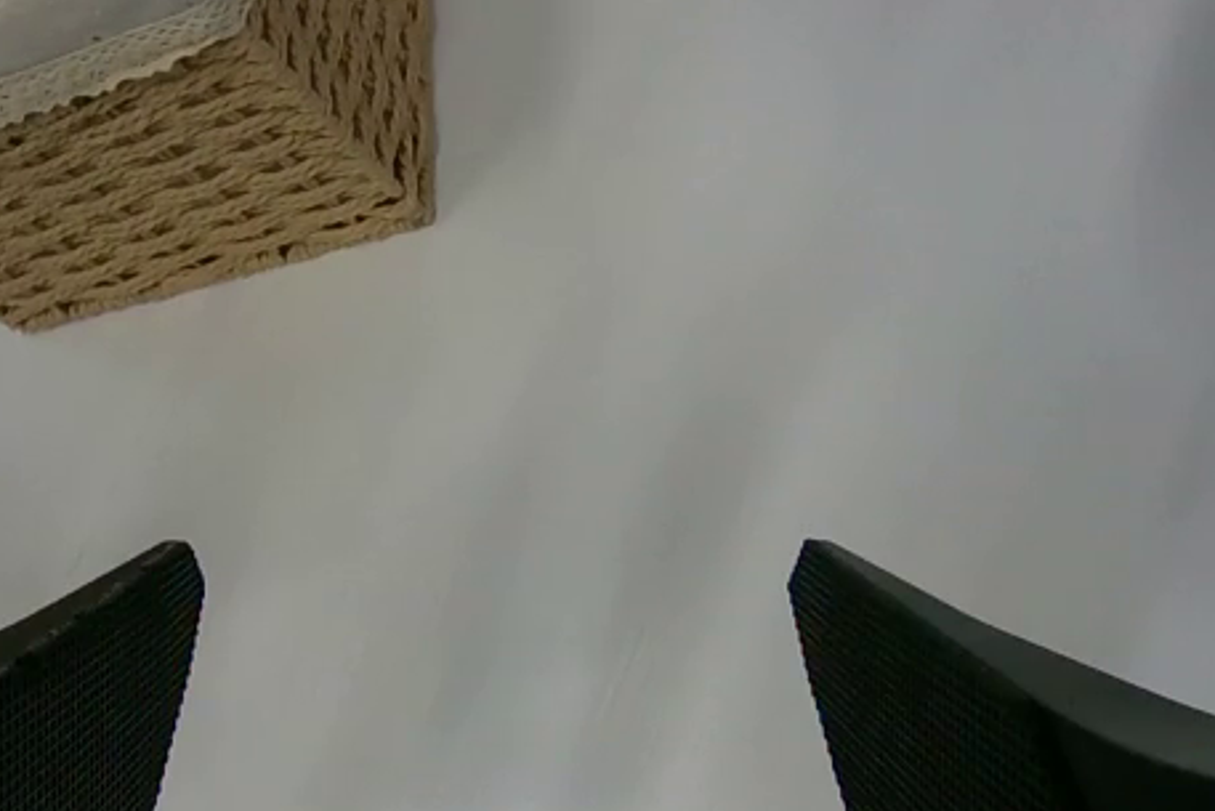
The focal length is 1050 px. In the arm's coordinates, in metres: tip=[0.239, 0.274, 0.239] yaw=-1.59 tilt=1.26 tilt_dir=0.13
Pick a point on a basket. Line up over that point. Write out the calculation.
Basket: at (229, 136)
Spot straight below the gripper: (790, 713)
Offset right in the image ≈ -0.173 m
Offset up in the image ≈ 0.214 m
Image right, in the arm's axes = (cos(yaw), sin(yaw)) = (cos(-1.59), sin(-1.59)) = (-0.019, -1.000)
Image up, in the arm's axes = (-sin(yaw), cos(yaw)) = (1.000, -0.019)
Move = offset right · image right + offset up · image up = -0.173 · (-0.019, -1.000) + 0.214 · (1.000, -0.019) = (0.217, 0.169) m
New position = tip + move = (0.239, 0.274) + (0.217, 0.169) = (0.456, 0.443) m
Length of the move = √(0.217² + 0.169²) = 0.275 m
Already lined up (within 0.02 m)? 0.275 ≥ 0.02, so no
